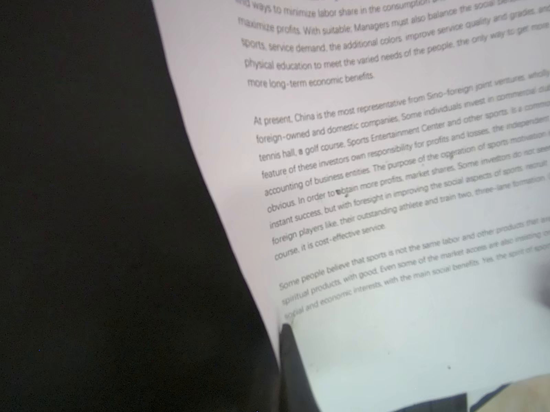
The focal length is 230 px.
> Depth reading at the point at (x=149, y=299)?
80 millimeters
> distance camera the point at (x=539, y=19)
98 millimeters
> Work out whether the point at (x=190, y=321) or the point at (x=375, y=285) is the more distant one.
The point at (x=375, y=285)
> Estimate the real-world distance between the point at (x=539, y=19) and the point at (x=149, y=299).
189 millimeters
